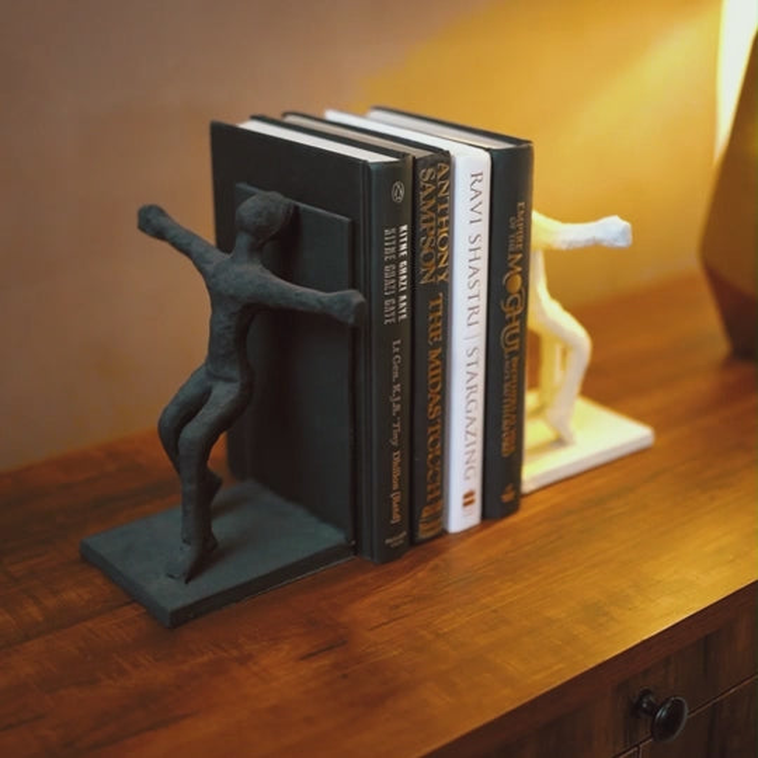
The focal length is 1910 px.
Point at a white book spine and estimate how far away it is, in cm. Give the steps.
Position in the image: (461, 317)
Edges: (448, 141), (473, 524)
Span in pixels = sqrt((473 - 448)**2 + (524 - 141)**2) = 384 px
Physical span ~ 23.0 cm
Distance = focal length * physical span / span in pixels = 1910 * 23.0 / 384 = 114.4 cm
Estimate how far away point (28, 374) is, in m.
1.295
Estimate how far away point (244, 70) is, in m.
1.309
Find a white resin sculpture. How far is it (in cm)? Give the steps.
Position in the image: (564, 368)
Edges: (564, 225), (570, 475)
Span in pixels = sqrt((570 - 564)**2 + (475 - 225)**2) = 250 px
Physical span ~ 16.6 cm
Distance = focal length * physical span / span in pixels = 1910 * 16.6 / 250 = 126.8 cm
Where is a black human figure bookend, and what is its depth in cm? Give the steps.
Position in the image: (212, 420)
Edges: (178, 622), (263, 193)
Span in pixels = sqrt((263 - 178)**2 + (622 - 193)**2) = 437 px
Physical span ~ 25.3 cm
Distance = focal length * physical span / span in pixels = 1910 * 25.3 / 437 = 110.6 cm
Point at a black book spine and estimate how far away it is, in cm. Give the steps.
Position in the image: (389, 367)
Edges: (383, 560), (395, 162)
Span in pixels = sqrt((395 - 383)**2 + (560 - 162)**2) = 398 px
Physical span ~ 23.2 cm
Distance = focal length * physical span / span in pixels = 1910 * 23.2 / 398 = 111.3 cm
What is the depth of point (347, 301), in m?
1.037
